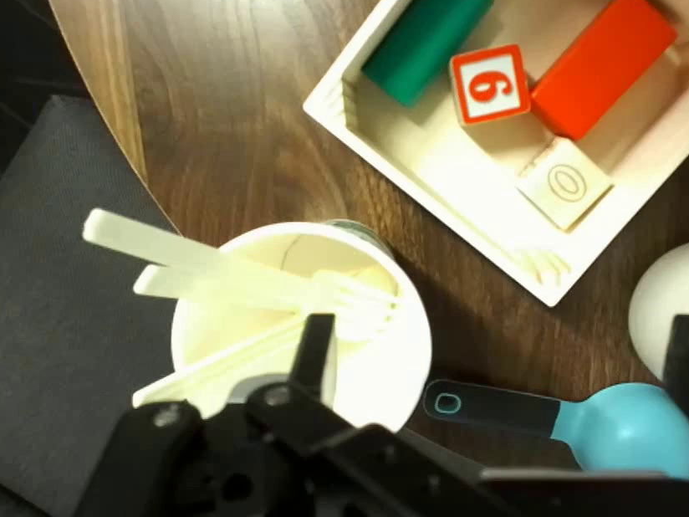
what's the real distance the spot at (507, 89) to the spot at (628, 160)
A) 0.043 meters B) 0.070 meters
B)
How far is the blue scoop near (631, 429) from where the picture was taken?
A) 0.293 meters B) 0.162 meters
A)
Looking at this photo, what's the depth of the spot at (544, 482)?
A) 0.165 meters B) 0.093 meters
B)
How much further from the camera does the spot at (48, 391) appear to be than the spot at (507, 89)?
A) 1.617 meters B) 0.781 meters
B)
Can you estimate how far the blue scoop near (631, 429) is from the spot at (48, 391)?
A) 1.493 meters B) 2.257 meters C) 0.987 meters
C)
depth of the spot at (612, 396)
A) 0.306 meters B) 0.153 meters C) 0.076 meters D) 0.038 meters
A)
